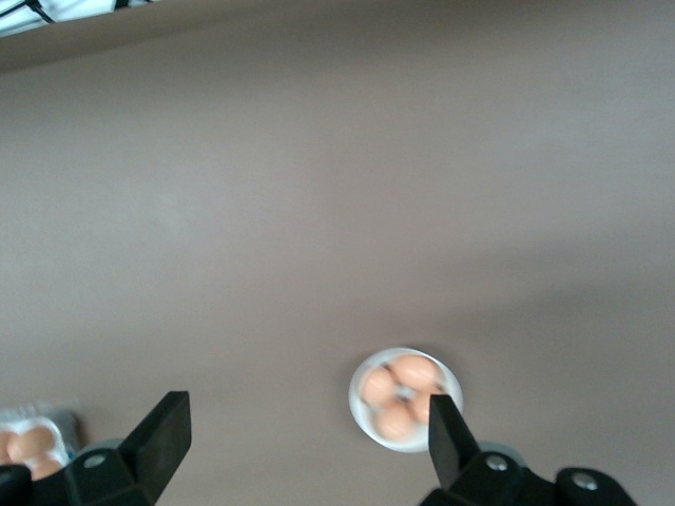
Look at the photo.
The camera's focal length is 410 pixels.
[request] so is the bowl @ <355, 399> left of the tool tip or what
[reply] No.
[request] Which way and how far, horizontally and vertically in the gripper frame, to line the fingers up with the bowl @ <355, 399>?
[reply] Right: 32 millimetres / down: 146 millimetres.
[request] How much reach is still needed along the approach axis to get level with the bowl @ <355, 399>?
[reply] 301 millimetres.
